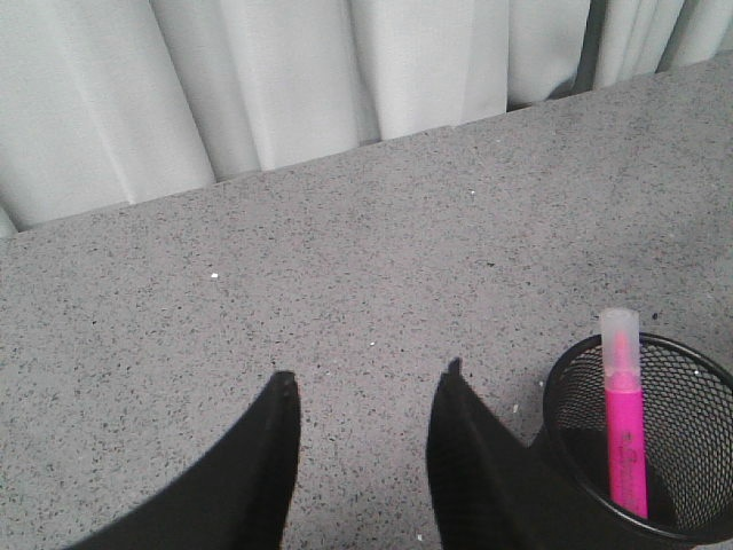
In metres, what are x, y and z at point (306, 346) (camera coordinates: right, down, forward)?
(-0.040, 0.062, 0.369)

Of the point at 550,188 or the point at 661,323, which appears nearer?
the point at 661,323

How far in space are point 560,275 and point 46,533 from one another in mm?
351

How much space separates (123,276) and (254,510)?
0.36 metres

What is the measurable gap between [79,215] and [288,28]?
0.22 meters

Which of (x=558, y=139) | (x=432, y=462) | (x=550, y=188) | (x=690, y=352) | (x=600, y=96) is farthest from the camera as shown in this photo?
(x=600, y=96)

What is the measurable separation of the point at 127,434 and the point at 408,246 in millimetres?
224

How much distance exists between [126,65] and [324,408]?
0.25 meters

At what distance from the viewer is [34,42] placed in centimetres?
35.1

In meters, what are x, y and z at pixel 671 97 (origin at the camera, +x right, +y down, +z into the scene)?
(0.293, -0.148, 0.548)

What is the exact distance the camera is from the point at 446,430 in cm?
11.0

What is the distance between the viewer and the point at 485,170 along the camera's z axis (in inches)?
19.06

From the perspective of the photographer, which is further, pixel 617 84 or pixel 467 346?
pixel 617 84

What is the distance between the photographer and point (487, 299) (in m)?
0.39

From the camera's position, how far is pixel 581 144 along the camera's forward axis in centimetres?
50.5

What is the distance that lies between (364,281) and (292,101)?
154 millimetres

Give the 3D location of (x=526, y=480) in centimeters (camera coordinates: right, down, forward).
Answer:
(2.1, 3.1, 7.7)

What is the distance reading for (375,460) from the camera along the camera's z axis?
319 millimetres

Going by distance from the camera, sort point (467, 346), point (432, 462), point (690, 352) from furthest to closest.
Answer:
point (467, 346)
point (690, 352)
point (432, 462)

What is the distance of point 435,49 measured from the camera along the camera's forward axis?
459mm

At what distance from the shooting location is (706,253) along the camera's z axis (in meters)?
0.42

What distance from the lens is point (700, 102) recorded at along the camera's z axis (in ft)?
1.78

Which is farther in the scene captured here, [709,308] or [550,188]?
[550,188]
